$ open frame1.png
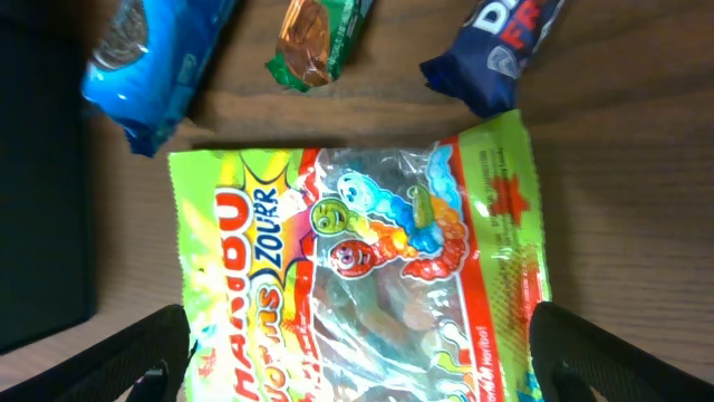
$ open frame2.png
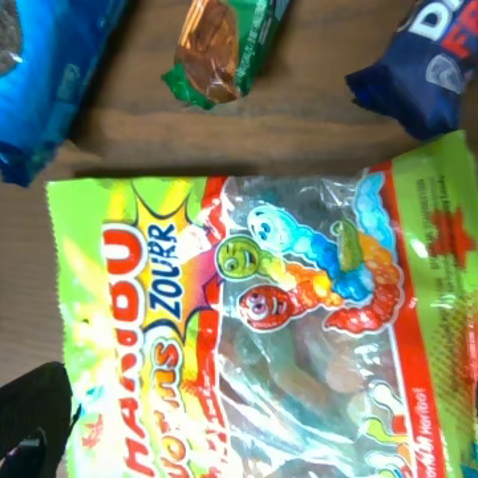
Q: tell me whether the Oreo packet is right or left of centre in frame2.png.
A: left
